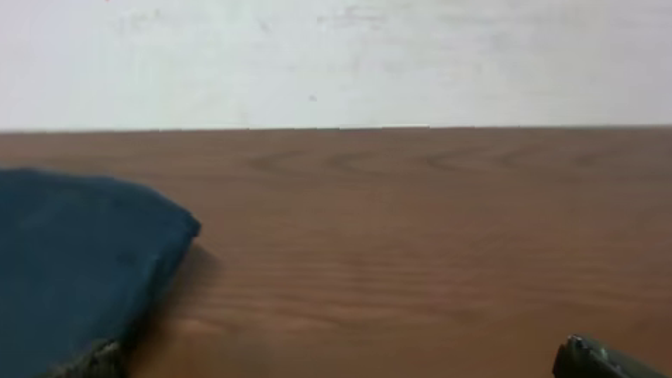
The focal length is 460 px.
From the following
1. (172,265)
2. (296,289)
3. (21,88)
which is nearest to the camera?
(172,265)

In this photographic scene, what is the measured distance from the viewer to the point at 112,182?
1.001 ft

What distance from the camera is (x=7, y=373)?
0.206m

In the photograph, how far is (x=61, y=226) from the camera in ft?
0.893

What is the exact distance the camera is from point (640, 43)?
59.1cm

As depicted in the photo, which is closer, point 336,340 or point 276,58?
point 336,340

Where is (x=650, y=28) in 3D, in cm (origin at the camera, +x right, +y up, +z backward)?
(40.6, 20.7, -58.4)

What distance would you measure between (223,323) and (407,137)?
36.7 cm

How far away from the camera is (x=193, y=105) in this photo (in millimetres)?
583

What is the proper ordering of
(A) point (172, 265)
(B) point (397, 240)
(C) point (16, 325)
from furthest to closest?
1. (B) point (397, 240)
2. (A) point (172, 265)
3. (C) point (16, 325)

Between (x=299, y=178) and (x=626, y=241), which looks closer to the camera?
(x=626, y=241)

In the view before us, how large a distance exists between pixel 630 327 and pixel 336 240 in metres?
0.235

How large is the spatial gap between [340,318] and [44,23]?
48.2cm

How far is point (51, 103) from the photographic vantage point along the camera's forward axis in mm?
569

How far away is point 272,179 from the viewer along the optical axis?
49.7 cm

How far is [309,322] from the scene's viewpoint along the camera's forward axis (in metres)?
0.323

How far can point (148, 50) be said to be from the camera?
54.8 cm

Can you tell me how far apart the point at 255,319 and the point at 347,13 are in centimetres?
38.1

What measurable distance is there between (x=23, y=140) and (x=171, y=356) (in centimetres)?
42.7

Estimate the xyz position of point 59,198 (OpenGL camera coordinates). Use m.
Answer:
(-0.174, -0.006, -0.290)

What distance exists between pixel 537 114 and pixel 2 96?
0.688 meters

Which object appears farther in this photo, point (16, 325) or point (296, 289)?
point (296, 289)

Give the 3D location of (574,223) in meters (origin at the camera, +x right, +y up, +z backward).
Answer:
(0.230, -0.033, -0.435)
